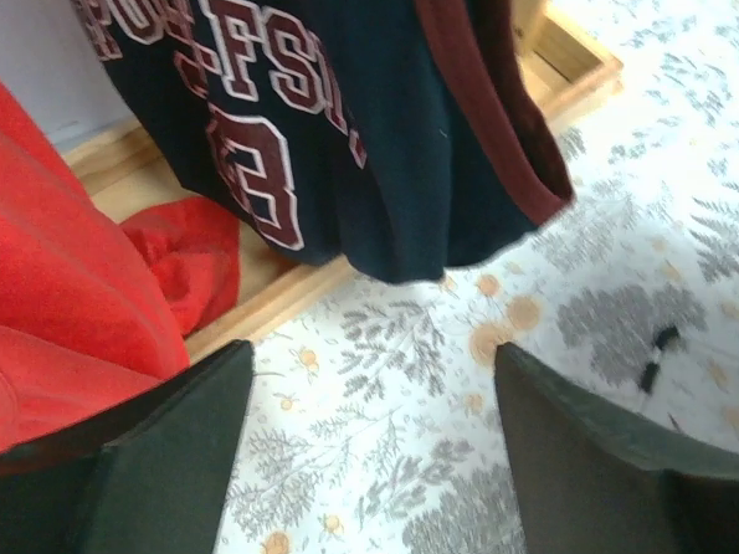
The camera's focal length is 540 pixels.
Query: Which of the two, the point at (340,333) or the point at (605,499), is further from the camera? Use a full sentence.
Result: As for the point at (340,333) and the point at (605,499), the farther away is the point at (340,333).
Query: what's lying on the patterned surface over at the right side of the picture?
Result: a small, thin black and white object
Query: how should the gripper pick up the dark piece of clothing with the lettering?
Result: pinch a fold of the loose fabric near its lower edge and lift slowly so it doesn't snag on the wood.
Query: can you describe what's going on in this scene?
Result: a dark garment with maroon and white lettering hangs over the edge of a wooden tray or box, with bright red fabric to the left. underneath is a white surface printed with grey leaves and yellowish flowers. two dark gripper fingers reach in from the bottom, and a small black and white item lies off to the right.
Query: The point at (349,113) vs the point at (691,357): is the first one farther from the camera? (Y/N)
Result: N.
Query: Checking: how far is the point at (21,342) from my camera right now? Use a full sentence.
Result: The point at (21,342) lies at roughly 20.1 centimetres from the camera.
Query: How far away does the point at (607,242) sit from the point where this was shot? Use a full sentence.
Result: The camera sees the point at (607,242) at a depth of 48.8 centimetres.
